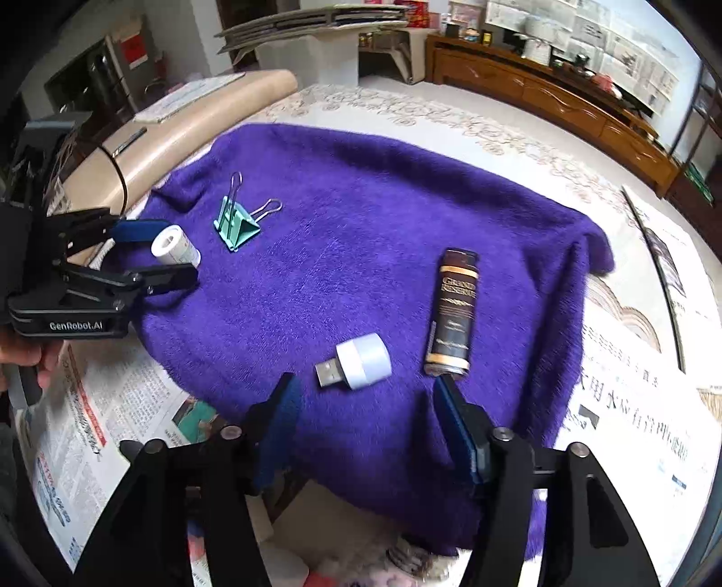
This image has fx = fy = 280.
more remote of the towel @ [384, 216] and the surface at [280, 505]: the towel @ [384, 216]
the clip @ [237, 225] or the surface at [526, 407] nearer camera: the surface at [526, 407]
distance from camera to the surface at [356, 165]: 0.21 metres
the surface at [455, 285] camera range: 0.15 metres
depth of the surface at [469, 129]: 0.27 metres
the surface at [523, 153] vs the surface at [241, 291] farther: the surface at [523, 153]
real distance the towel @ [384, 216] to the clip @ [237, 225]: 0.11 metres
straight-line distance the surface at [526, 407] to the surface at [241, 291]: 0.18 metres
